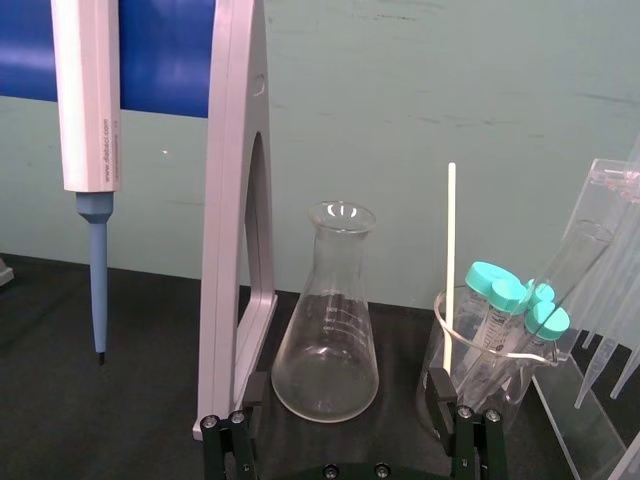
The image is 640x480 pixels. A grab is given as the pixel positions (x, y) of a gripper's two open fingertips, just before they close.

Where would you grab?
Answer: [[299, 281], [392, 247]]

